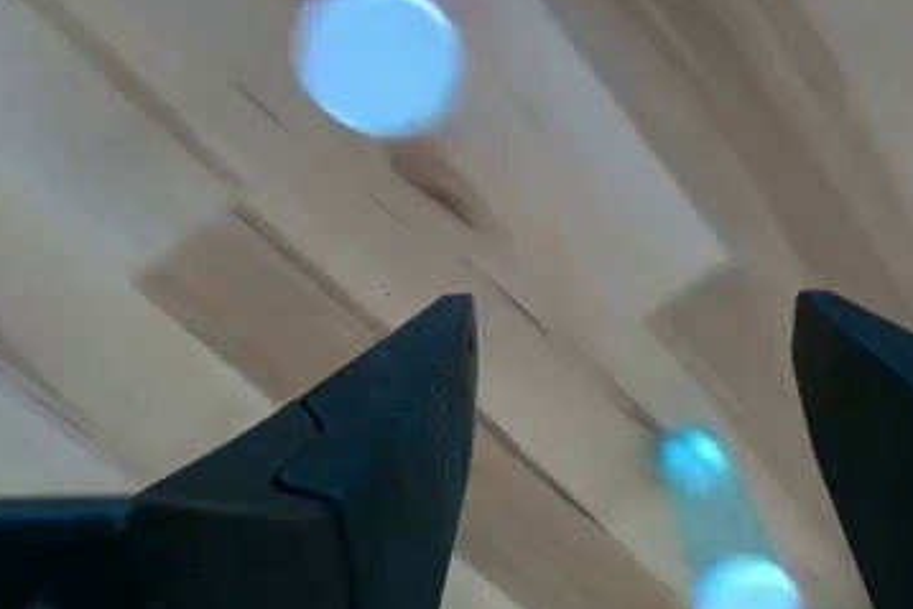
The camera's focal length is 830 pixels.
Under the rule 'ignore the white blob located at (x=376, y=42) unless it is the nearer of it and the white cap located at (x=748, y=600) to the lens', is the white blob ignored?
no

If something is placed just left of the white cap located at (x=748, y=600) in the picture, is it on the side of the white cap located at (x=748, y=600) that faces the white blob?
yes

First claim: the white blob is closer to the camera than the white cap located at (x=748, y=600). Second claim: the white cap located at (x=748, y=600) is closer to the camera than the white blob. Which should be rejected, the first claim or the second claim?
the second claim

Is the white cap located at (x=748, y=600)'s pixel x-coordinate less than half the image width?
no

